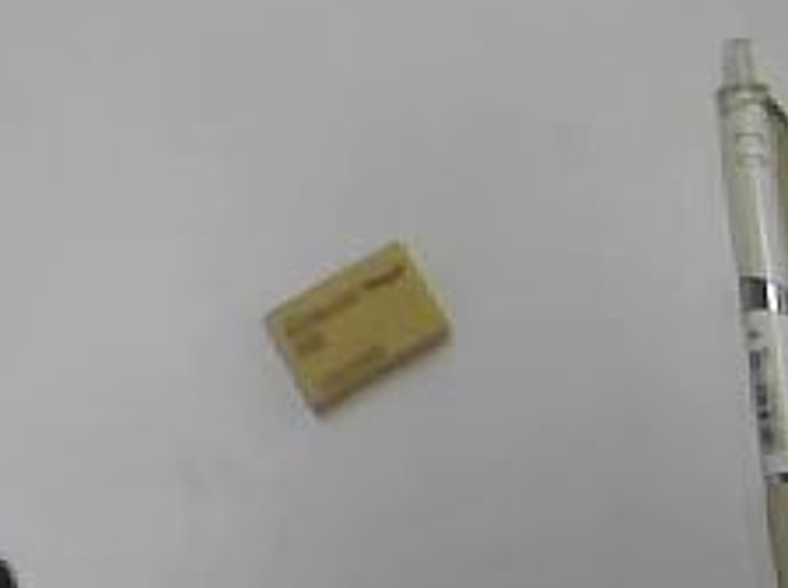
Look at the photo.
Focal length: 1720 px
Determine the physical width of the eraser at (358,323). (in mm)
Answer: 22 mm
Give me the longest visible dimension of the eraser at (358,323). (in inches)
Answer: 1.3 in
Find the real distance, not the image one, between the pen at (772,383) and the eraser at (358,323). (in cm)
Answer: 8.2 cm
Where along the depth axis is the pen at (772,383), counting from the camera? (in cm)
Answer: 33.9 cm
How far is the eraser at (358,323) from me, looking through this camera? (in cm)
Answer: 33.7 cm
